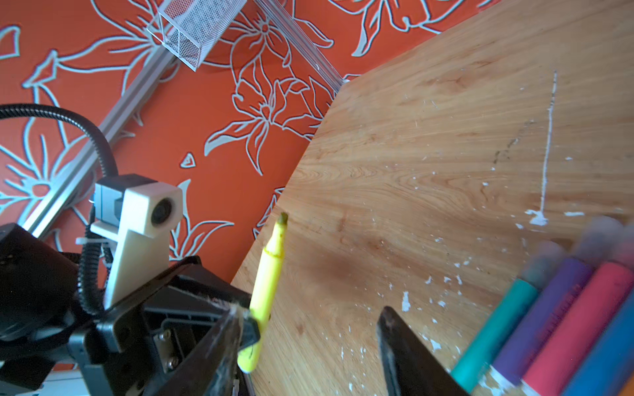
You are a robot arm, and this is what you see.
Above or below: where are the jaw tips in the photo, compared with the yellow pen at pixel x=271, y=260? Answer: below
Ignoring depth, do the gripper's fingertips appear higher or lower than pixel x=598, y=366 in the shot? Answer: higher
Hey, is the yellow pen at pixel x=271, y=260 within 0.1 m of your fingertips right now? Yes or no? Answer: yes
